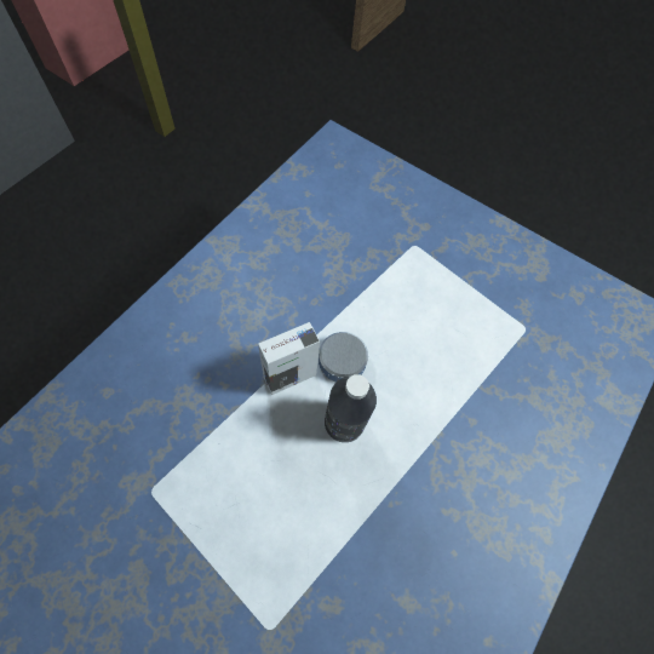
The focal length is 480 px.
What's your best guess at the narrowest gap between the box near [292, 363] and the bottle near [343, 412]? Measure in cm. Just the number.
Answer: 6.1
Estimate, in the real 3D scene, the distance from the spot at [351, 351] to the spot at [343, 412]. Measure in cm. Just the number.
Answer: 17.5
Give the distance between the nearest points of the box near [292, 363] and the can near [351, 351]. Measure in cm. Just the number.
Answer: 1.1
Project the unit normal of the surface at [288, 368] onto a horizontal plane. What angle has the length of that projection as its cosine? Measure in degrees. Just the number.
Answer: 0
